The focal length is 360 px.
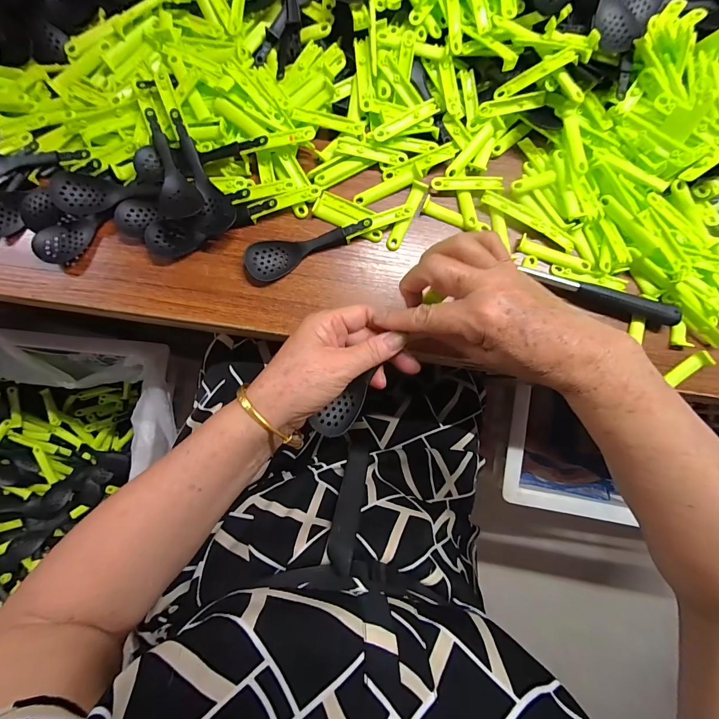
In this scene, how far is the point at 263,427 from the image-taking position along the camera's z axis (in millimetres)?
269

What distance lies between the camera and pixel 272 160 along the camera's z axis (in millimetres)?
359

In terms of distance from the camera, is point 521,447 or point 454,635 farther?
point 521,447

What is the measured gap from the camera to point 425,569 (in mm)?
362

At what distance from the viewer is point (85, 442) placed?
712mm

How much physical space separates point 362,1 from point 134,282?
366 millimetres

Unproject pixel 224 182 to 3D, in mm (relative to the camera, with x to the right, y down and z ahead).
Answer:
(-139, -184, 357)

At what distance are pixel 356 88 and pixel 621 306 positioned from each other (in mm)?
361

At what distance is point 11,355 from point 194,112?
48.0 cm

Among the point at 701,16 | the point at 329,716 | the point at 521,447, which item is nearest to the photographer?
the point at 329,716

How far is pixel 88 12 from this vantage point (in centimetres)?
36.6

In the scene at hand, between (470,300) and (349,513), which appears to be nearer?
(470,300)

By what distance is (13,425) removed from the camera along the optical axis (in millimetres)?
682

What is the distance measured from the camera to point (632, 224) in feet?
1.182

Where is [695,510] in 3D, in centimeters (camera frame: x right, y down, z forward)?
(21.7, 9.5, 24.1)

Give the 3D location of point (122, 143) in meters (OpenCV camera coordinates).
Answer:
(-0.243, -0.224, 0.352)

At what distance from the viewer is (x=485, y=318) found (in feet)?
0.804

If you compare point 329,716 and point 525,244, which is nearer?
point 329,716

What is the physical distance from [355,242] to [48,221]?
30.5 centimetres

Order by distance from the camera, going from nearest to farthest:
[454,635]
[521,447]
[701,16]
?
[454,635], [701,16], [521,447]

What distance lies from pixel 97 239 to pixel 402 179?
32.0cm

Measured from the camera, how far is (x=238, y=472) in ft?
0.918

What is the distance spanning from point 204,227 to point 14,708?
34.2 cm
